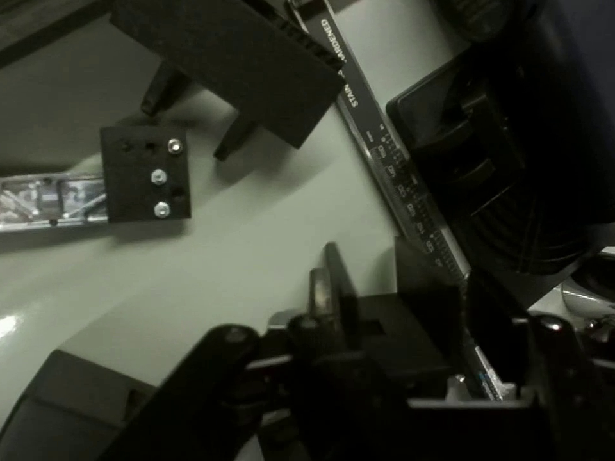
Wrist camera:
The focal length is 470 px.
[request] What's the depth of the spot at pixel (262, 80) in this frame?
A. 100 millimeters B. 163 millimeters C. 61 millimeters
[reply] B
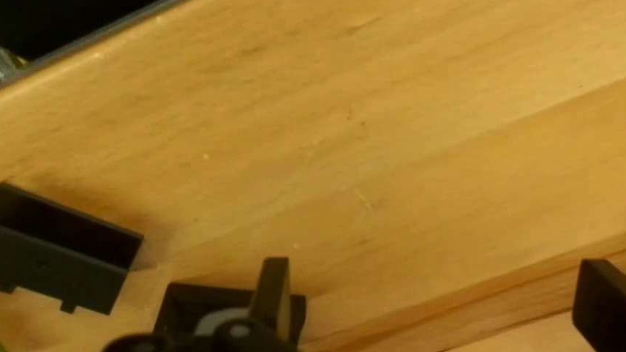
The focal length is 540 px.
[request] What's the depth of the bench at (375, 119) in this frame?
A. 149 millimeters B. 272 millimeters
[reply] B
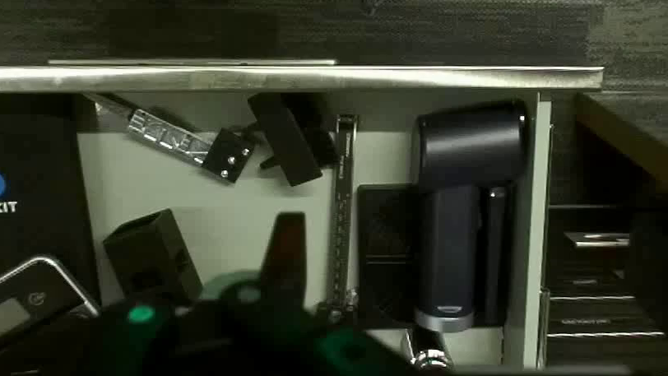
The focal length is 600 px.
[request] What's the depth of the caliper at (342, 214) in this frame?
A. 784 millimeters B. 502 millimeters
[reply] B
